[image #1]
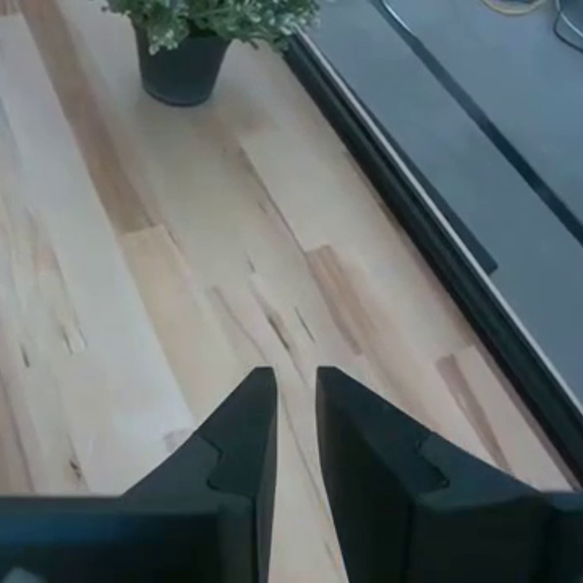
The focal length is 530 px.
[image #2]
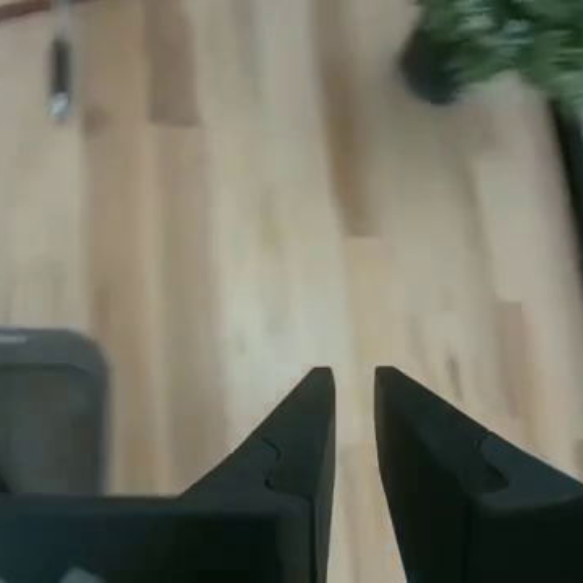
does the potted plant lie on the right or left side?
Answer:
right
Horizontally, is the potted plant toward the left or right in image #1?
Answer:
left
